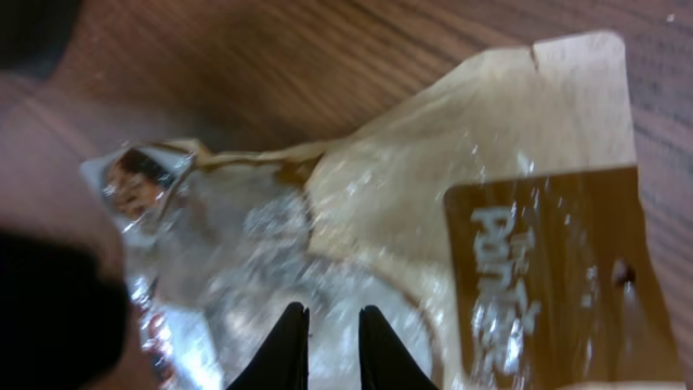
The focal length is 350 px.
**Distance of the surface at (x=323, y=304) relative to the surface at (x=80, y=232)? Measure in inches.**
The distance is about 8.1 inches.

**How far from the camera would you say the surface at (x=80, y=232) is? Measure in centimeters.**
I'd say 24.3 centimeters.

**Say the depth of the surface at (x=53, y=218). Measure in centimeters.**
That's 25.7 centimeters.

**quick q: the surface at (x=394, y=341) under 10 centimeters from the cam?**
Yes

